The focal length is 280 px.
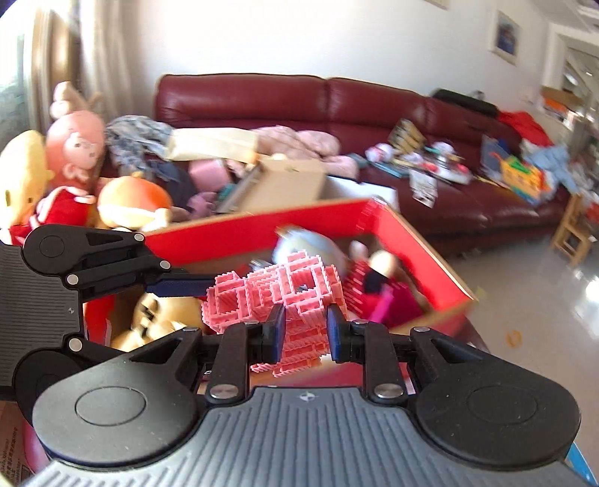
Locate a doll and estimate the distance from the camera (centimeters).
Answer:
(378,277), 39.6 centimeters

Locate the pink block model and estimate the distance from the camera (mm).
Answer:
(288, 296), 142 mm

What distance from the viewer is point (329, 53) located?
1.386 metres

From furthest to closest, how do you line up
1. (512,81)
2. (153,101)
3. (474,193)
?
(512,81) → (474,193) → (153,101)

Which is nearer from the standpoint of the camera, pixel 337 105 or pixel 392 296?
pixel 392 296

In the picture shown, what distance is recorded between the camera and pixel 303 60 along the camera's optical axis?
4.509ft

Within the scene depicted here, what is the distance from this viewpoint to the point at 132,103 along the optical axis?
112.6cm

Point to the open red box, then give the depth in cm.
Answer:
(419, 240), 39.9 cm

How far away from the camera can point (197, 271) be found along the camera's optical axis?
1.403 feet

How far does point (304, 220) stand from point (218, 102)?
41.97 inches

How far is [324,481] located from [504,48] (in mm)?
2921

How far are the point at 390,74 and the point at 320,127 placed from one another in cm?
69.6

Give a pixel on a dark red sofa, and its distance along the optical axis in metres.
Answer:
(337,101), 1.410 metres

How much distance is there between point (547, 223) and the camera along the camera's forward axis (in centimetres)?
162.3

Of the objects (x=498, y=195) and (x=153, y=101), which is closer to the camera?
(x=153, y=101)

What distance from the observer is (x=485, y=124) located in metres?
1.719

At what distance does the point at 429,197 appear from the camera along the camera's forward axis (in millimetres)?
1171

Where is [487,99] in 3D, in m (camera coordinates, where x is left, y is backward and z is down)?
(-1.568, -1.838, -1.255)

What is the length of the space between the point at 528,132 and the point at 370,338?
280.6 cm

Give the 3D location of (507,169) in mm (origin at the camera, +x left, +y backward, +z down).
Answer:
(-1448, -1605, -532)

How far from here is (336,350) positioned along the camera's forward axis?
9.7 cm
